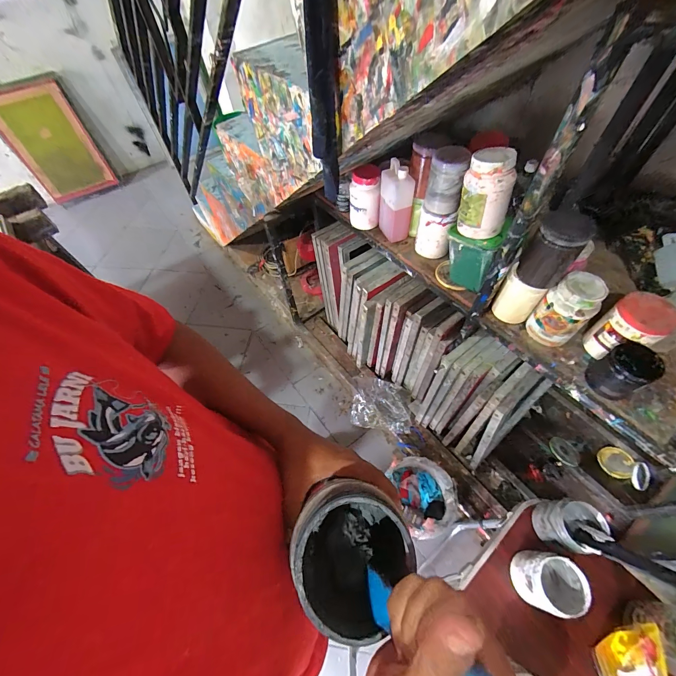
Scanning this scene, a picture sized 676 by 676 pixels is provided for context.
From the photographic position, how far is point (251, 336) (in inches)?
68.53

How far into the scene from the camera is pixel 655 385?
706 millimetres

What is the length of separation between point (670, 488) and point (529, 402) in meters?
0.495

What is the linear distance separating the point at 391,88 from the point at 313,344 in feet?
4.087

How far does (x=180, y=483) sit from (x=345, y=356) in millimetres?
1255

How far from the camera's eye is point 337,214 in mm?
1083

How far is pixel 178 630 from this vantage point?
18.3 cm

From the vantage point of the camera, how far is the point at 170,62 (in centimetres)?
114.3

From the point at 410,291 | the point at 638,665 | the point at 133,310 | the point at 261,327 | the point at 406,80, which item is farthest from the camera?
the point at 261,327

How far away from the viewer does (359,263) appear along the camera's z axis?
1.112 metres

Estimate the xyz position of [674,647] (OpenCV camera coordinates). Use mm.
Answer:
(481, 443, 450)

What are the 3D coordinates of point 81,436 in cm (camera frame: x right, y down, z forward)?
(-14.6, 5.6, 17.9)

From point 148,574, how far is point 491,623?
2.111 ft

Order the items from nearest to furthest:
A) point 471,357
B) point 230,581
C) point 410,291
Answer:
point 230,581 < point 471,357 < point 410,291

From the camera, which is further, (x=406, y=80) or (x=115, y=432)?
(x=406, y=80)

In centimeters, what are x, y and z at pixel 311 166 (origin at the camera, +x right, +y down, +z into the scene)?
(-5.9, -38.2, 70.2)

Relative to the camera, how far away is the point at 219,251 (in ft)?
6.648

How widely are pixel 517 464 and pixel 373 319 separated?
2.674 feet

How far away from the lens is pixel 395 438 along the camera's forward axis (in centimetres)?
136.3

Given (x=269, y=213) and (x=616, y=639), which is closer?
(x=616, y=639)

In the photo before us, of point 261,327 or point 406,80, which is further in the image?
point 261,327

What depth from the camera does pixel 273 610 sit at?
9.83 inches

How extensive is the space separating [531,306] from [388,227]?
1.566 ft
